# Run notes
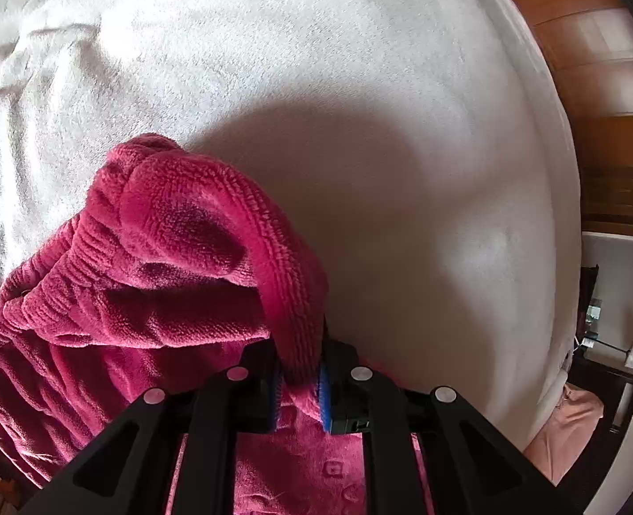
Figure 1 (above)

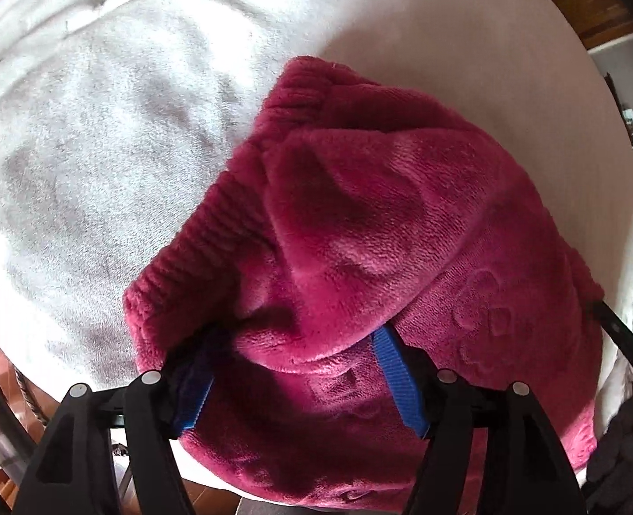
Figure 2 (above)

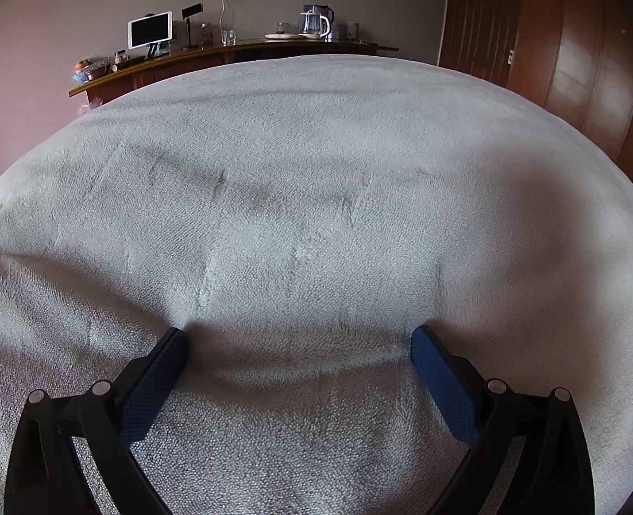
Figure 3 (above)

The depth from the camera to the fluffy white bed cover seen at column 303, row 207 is 137 millimeters.
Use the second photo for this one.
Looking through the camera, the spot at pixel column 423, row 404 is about 70 millimeters away.
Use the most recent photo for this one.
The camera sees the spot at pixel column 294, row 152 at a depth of 159 millimeters.
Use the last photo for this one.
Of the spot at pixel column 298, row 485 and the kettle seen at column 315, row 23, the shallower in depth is the spot at pixel column 298, row 485.
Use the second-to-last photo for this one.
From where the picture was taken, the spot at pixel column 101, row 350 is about 179 millimeters away.
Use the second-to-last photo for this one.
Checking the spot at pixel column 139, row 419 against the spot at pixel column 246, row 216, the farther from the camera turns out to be the spot at pixel column 246, row 216.
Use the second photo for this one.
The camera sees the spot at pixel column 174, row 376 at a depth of 74 millimeters.
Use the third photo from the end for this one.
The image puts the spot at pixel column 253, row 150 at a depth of 173 millimeters.
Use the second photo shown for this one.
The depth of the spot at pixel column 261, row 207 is 110 millimeters.
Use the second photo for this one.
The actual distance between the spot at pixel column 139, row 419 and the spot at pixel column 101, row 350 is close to 199 millimeters.
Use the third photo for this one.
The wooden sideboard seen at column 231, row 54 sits 916 millimeters from the camera.
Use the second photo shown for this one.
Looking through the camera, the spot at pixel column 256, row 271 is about 108 millimeters away.
